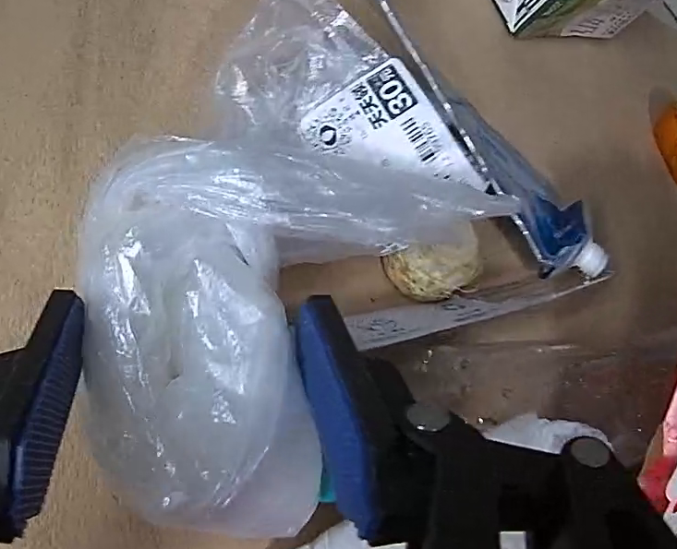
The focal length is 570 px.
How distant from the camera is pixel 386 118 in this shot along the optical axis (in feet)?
0.535

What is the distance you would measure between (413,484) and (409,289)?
0.381ft

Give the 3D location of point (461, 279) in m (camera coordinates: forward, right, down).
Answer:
(0.188, 0.041, 0.003)

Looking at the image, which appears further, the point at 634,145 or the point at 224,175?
the point at 634,145

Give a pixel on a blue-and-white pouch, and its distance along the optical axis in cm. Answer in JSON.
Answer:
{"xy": [547, 222], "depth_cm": 20.5}

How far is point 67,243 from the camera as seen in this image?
14.5 centimetres

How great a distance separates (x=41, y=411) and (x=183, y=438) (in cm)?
3.3

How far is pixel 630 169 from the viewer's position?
285mm

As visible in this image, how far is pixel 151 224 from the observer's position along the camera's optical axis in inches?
4.65

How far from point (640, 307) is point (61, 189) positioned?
0.263 m

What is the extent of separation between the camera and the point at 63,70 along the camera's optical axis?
0.501ft

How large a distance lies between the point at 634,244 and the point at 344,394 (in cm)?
23.7

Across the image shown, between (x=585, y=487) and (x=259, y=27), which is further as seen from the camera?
(x=259, y=27)

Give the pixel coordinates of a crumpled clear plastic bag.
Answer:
(192, 338)

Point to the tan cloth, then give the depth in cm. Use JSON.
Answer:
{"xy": [45, 42], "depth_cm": 15.2}

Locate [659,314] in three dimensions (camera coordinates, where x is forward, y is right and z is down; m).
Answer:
(0.267, 0.172, 0.028)

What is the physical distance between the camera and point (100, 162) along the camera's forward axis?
153 mm

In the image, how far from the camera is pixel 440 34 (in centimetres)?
23.6

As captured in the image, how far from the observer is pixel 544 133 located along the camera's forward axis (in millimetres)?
254

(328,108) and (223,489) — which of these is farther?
(328,108)
